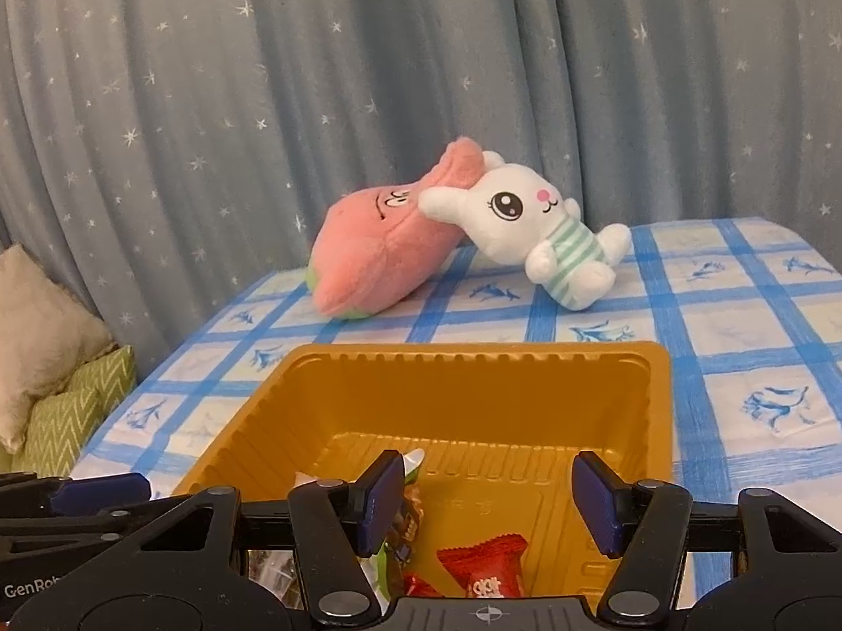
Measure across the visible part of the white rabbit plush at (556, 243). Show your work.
Physical size ≈ 15.3 cm
Edge pixels: (467, 189), (615, 278)
Size in pixels = √((615 - 467)² + (278 - 189)²) = 173 px
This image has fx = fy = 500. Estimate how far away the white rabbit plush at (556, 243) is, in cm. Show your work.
Distance from the camera = focal length · physical size / size in pixels = 500 · 15.3 / 173 = 44.2 cm
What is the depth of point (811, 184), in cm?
59.9
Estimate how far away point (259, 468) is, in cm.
29.9
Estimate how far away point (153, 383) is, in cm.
50.4
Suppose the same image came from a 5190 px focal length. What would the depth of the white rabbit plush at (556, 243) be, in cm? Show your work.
Distance from the camera = focal length · physical size / size in pixels = 5190 · 15.3 / 173 = 459.0 cm
